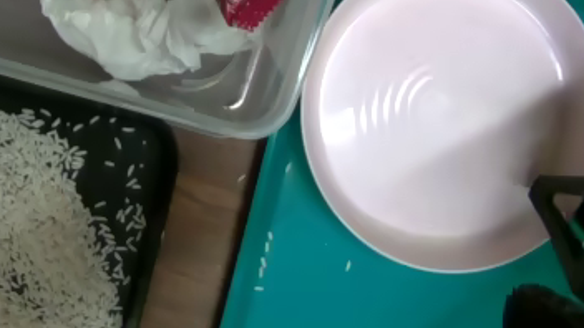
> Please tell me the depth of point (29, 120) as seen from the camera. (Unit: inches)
11.5 inches
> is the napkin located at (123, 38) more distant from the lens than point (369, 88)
No
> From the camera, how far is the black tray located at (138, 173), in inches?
12.1 inches
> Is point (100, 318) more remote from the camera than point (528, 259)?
No
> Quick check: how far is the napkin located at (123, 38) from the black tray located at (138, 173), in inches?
3.1 inches
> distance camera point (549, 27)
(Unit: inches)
13.0 inches
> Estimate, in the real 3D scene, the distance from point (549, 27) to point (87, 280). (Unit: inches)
12.3 inches
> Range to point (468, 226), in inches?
13.6 inches
